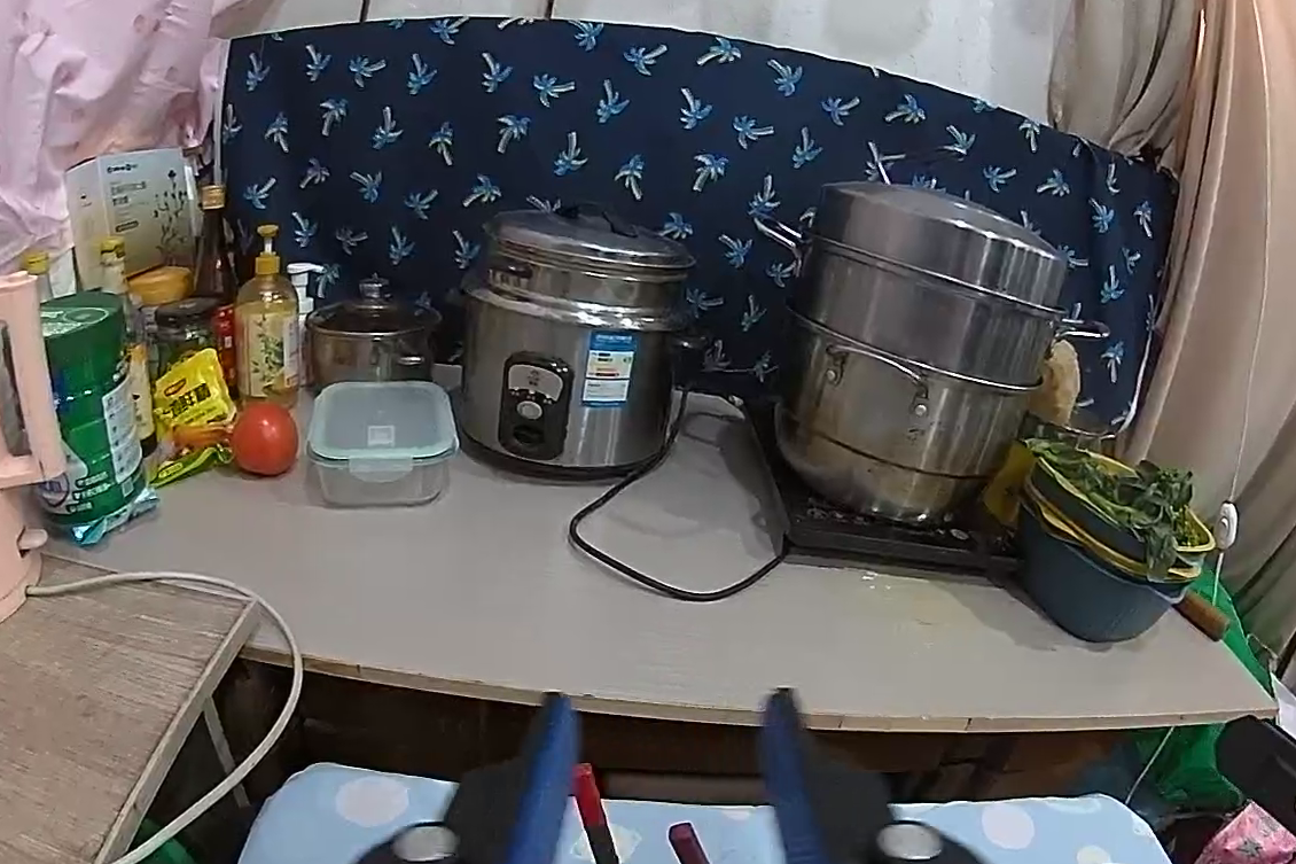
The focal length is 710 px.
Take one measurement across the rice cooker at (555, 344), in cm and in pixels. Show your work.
True size ≈ 22.7 cm
Edges: (464, 335), (679, 357)
Size in pixels = √((679 − 464)² + (357 − 335)²) = 216 px
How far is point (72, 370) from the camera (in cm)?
41.7
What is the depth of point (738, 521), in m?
0.74
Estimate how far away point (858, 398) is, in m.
0.64
